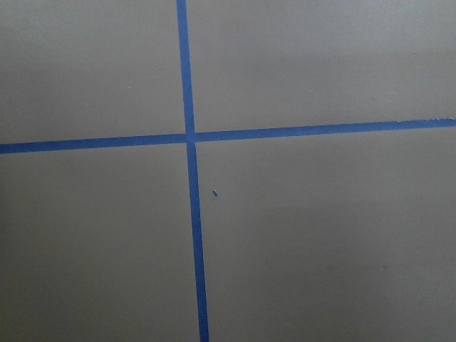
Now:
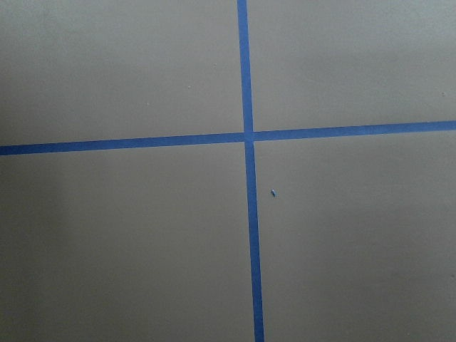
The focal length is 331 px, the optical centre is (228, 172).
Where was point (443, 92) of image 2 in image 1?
[373, 95]
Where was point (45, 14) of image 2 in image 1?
out of view
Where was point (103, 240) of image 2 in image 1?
[42, 244]
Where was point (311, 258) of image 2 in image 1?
[252, 255]
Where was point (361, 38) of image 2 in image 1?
[297, 42]
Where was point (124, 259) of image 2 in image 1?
[65, 263]
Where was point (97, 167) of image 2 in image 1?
[34, 169]
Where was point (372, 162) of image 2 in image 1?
[309, 162]
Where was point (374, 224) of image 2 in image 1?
[311, 220]
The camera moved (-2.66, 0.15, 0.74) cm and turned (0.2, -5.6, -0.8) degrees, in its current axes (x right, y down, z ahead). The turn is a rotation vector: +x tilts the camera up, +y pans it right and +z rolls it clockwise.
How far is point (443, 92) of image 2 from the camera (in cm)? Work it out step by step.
In image 1: (373, 95)
Lens distortion: small
Corrected for the turn = (373, 95) rotated by (-0.2, 5.6, 0.8) degrees = (414, 95)
Disparity in x = 414 - 443 = -29 px
Pixels from centre = 414 - 228 = 186 px
Depth = (focal length × move right - pixels from centre × move ahead) / disparity = (331 × (-2.66) - 186 × 0.74) / (-29) = (-880.46 - 137.64) / (-29) = -1018.1 / (-29) = 35.1 cm
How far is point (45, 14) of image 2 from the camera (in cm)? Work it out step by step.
In image 1: out of view, so can't triangulate
Depth ≈ 35.3 cm
